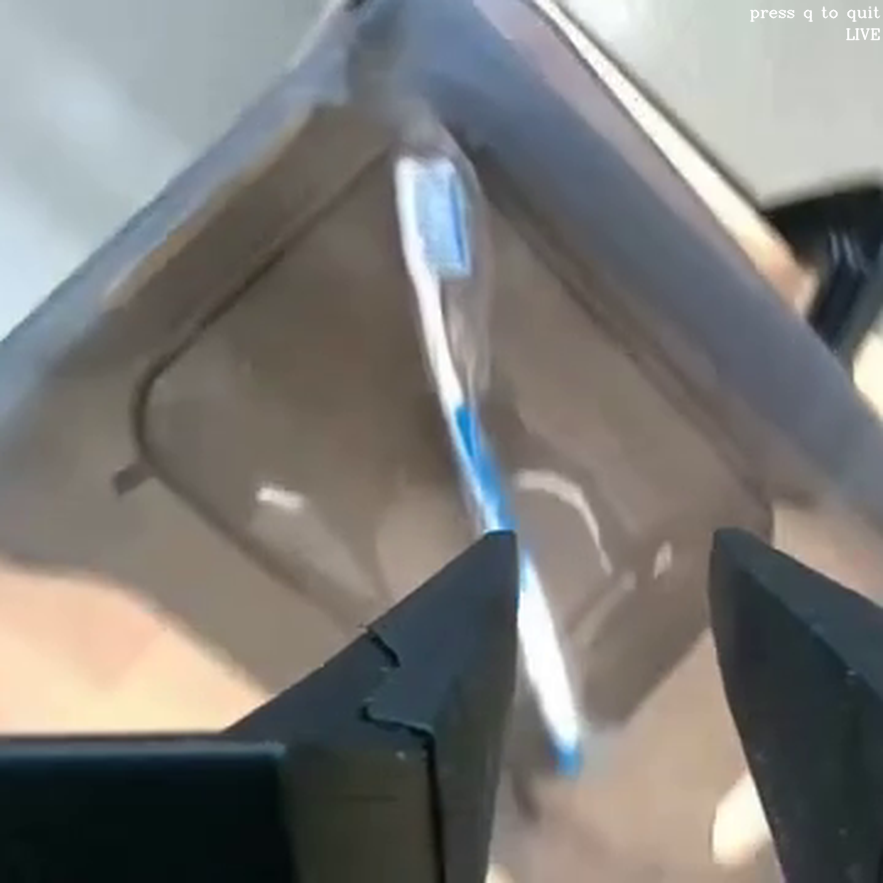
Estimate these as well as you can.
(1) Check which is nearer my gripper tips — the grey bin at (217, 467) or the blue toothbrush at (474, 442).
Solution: The blue toothbrush
